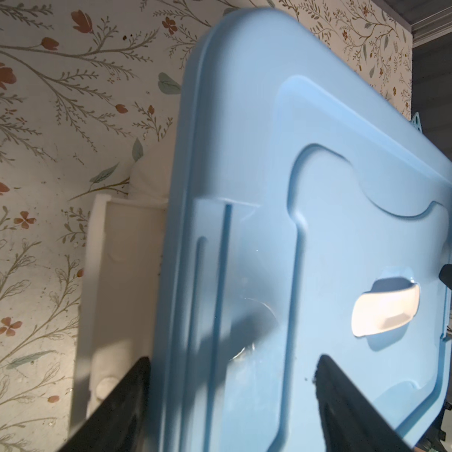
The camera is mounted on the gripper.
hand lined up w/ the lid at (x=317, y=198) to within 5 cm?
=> No
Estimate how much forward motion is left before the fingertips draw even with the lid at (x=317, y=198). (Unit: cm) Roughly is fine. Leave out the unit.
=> 5
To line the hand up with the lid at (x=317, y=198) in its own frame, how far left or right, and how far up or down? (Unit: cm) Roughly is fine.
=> right: 4; up: 5
